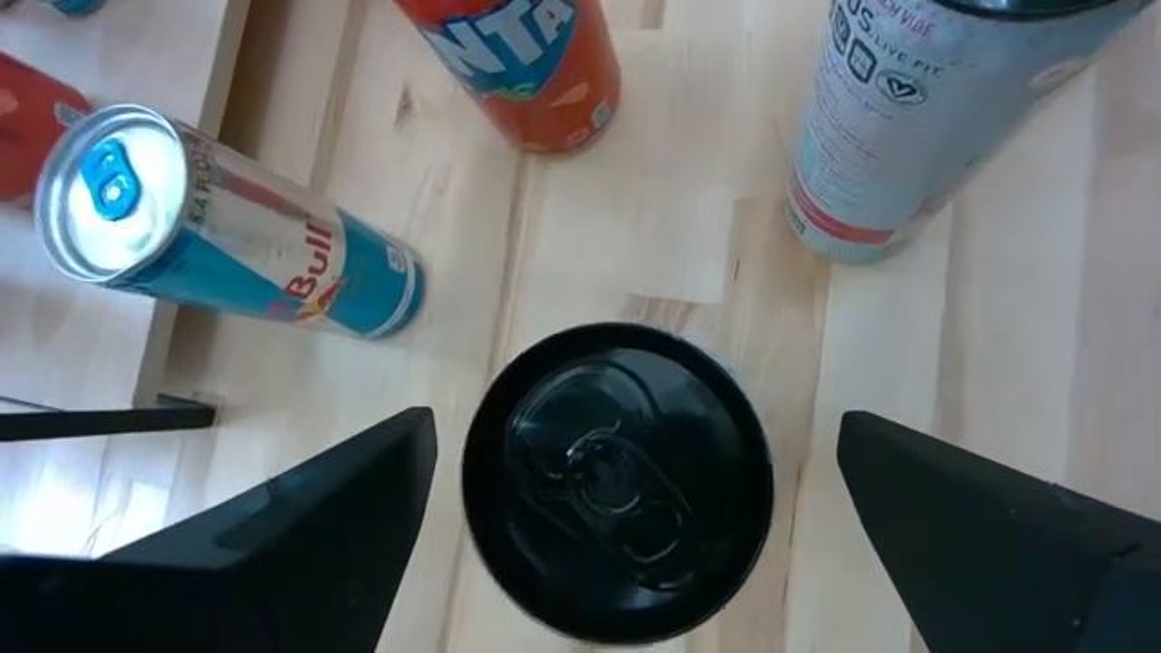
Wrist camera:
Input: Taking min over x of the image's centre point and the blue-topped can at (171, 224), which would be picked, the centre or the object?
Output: the object
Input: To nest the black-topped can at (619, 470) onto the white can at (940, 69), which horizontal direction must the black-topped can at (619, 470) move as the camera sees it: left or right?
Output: right
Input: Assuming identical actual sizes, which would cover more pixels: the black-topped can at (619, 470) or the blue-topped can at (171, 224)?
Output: the black-topped can
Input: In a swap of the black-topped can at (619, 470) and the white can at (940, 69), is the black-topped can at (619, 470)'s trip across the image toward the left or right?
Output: right
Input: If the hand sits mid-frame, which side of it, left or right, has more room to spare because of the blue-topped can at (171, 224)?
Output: right
